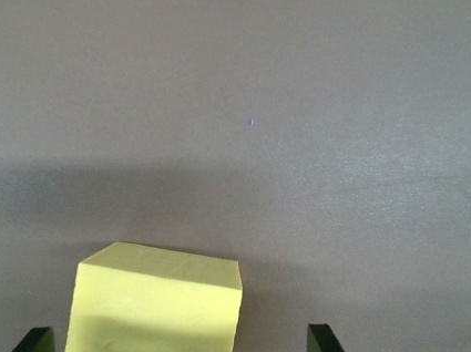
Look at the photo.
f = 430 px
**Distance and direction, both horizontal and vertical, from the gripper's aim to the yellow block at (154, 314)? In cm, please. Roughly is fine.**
1 left / 1 up

